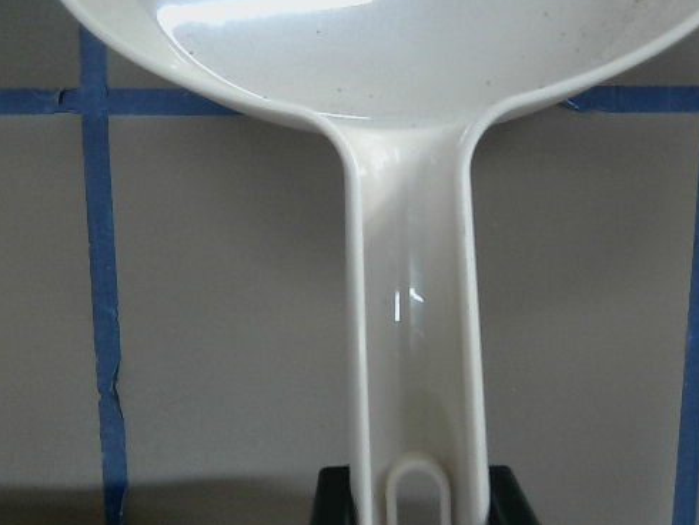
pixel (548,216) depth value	26 cm.
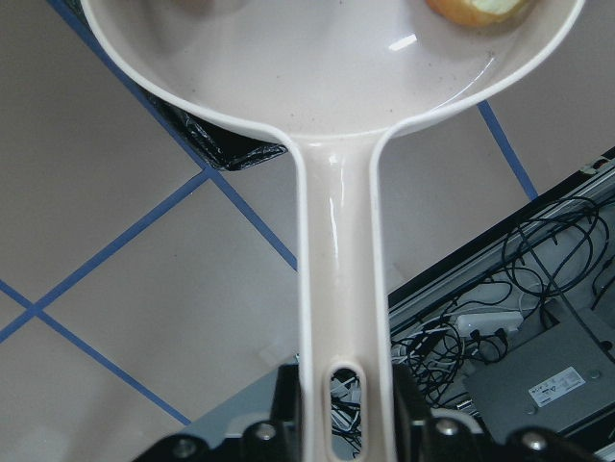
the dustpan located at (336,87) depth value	23 cm.
